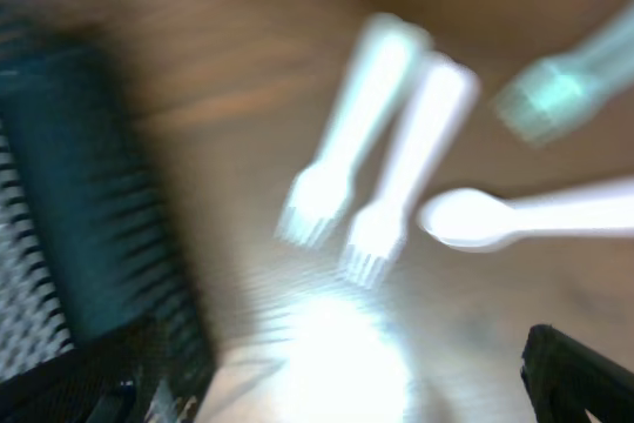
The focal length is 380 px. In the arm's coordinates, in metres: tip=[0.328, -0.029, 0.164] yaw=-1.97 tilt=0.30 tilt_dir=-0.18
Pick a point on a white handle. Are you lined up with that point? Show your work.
White handle: at (444, 98)
Going straight down, the gripper lands at: (360, 226)
Gap right in the picture ≈ 0.054 m
Gap up in the picture ≈ 0.087 m
Picture right, in the arm's axes = (cos(yaw), sin(yaw)) = (cos(-1.97), sin(-1.97)) = (-0.389, -0.921)
Picture up, in the arm's axes = (-sin(yaw), cos(yaw)) = (0.921, -0.389)
Move = gap right × picture right + gap up × picture up = 0.054 × (-0.389, -0.921) + 0.087 × (0.921, -0.389) = (0.059, -0.084) m
Goal = tip + move = (0.328, -0.029) + (0.059, -0.084) = (0.387, -0.113) m
Distance to move = √(0.059² + (-0.084)²) = 0.103 m
Lined up (within 0.02 m)? 0.103 ≥ 0.02, so no
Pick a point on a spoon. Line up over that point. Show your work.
Spoon: at (626, 207)
Going straight down, the gripper lands at: (360, 226)
Gap right in the picture ≈ 0.176 m
Gap up in the picture ≈ 0.017 m
Picture right, in the arm's axes = (cos(yaw), sin(yaw)) = (cos(-1.97), sin(-1.97)) = (-0.389, -0.921)
Picture up, in the arm's axes = (-sin(yaw), cos(yaw)) = (0.921, -0.389)
Move = gap right × picture right + gap up × picture up = 0.176 × (-0.389, -0.921) + 0.017 × (0.921, -0.389) = (-0.053, -0.169) m
Goal = tip + move = (0.328, -0.029) + (-0.053, -0.169) = (0.275, -0.198) m
Distance to move = √((-0.053)² + (-0.169)²) = 0.177 m
Lined up already (within 0.02 m)? 0.177 ≥ 0.02, so no
